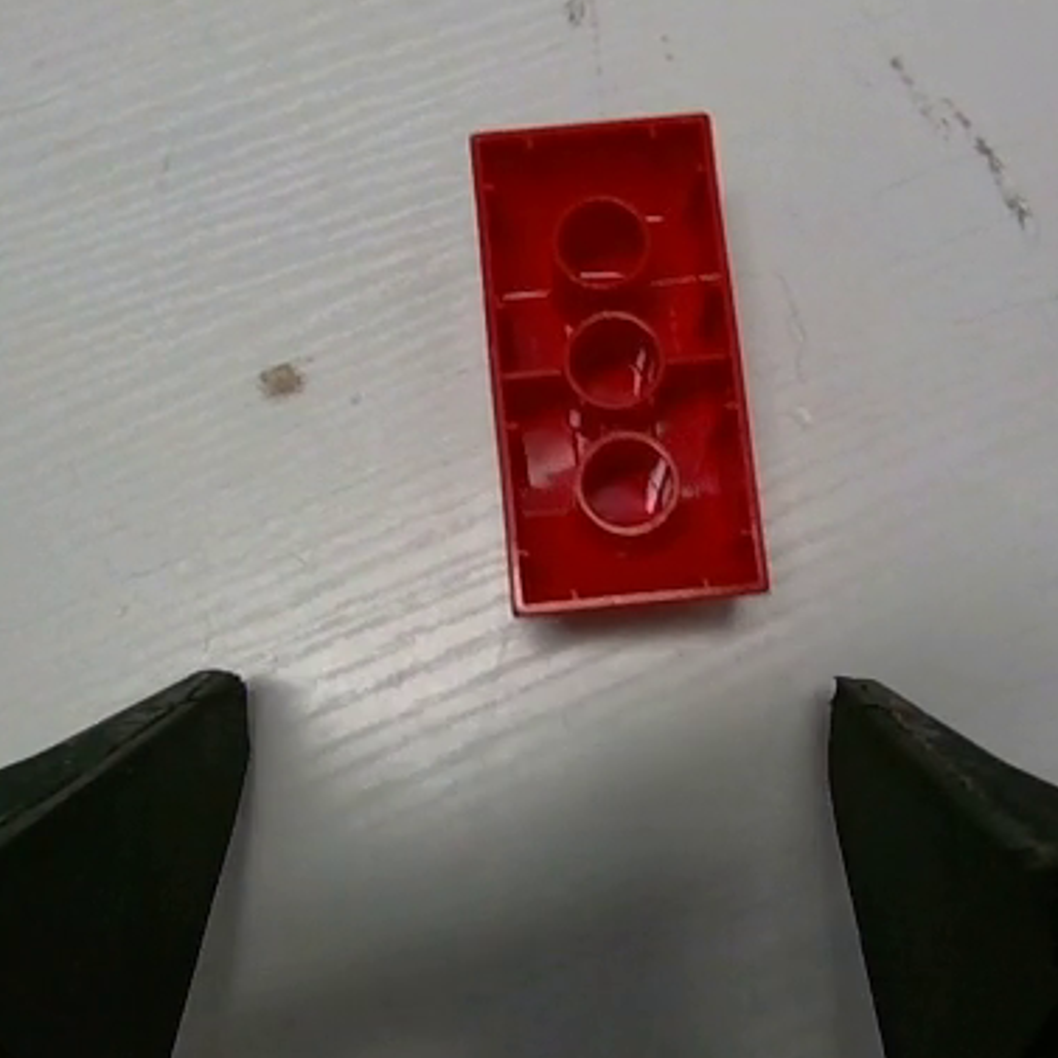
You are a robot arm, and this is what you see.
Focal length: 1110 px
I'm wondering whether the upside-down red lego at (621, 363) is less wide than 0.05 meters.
Yes
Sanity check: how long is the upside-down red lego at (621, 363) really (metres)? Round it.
0.06 meters
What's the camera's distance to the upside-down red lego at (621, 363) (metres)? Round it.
0.15 meters
